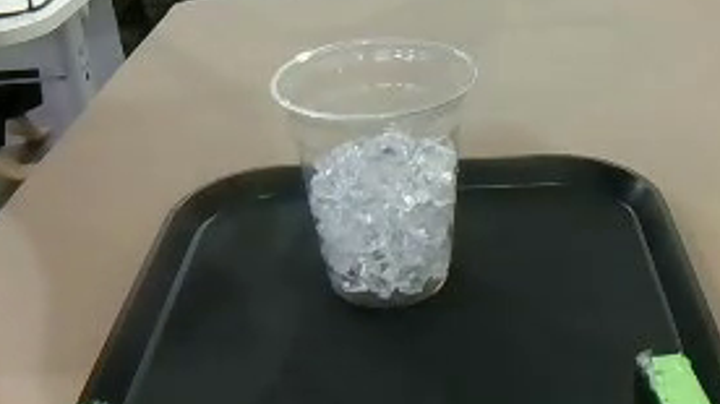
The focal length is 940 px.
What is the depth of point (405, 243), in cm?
42.3
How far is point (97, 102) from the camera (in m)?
0.690
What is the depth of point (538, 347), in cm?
40.4
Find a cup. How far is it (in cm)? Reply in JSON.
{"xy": [395, 136], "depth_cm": 39.8}
